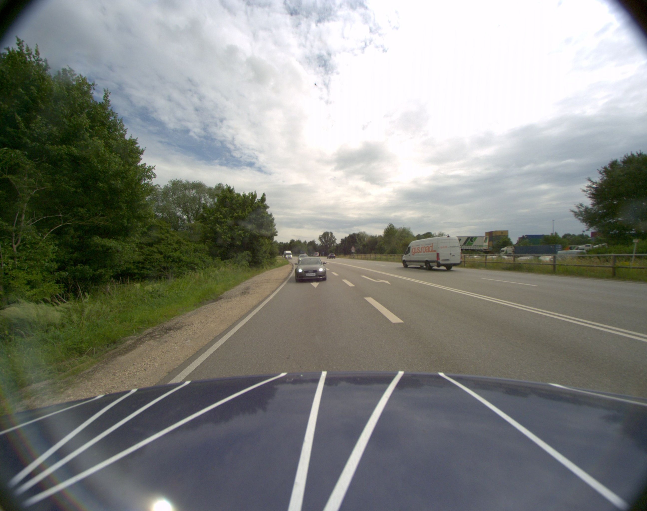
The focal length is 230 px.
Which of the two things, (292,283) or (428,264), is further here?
(428,264)

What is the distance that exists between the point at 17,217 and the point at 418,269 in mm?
22685

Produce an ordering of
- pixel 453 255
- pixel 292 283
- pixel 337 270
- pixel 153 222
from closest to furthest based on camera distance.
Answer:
pixel 153 222, pixel 292 283, pixel 453 255, pixel 337 270

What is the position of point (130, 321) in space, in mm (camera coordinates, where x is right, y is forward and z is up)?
(-5207, 6105, -1698)

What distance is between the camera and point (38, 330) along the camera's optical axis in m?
4.57

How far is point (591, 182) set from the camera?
29882mm

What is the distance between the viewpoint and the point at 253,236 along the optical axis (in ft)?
84.5

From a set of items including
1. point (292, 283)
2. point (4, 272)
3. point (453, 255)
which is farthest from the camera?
point (453, 255)

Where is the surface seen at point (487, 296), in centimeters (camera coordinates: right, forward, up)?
(581, 813, -137)

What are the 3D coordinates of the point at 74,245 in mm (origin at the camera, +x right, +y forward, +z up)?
(-8982, 8142, 431)

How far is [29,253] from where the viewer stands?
22.5 feet

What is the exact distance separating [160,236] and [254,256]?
37.8 feet

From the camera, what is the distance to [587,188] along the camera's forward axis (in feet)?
97.1

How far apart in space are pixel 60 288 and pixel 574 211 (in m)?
48.8

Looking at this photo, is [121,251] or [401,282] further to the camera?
[401,282]

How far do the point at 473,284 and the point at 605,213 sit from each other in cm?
3158

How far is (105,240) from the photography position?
35.0 ft

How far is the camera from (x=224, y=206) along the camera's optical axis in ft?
85.0

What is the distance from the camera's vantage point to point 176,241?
18.1 m

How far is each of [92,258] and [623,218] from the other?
155ft

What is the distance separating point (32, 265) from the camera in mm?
6770

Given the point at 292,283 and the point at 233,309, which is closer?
the point at 233,309

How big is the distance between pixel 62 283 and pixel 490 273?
71.1 feet
